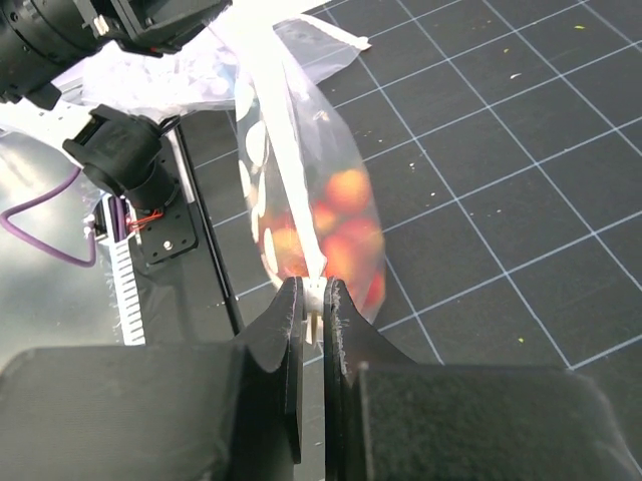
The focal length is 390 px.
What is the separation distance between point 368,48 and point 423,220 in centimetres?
30.3

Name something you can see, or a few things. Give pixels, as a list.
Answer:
- zipper (286, 170)

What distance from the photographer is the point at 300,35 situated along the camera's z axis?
0.627 meters

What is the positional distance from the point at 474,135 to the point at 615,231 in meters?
0.192

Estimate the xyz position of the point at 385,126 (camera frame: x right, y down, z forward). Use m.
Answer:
(0.085, -0.152, 0.528)

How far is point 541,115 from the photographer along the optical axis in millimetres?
495

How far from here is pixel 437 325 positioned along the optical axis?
411mm

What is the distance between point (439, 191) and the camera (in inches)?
18.69

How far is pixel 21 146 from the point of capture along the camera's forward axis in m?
0.627

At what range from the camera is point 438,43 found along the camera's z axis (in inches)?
22.64

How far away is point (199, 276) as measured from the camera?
1.565 ft

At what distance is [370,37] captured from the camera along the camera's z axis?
1.979 ft

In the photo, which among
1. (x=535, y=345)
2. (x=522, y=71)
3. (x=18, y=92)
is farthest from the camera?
(x=522, y=71)

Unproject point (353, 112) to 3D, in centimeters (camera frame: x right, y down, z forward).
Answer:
(4.3, -17.7, 54.7)

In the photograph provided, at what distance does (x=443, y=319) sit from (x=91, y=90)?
0.609 m

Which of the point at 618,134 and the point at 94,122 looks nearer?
the point at 94,122

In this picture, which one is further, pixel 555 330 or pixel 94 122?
pixel 94 122

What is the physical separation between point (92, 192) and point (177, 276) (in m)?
0.206
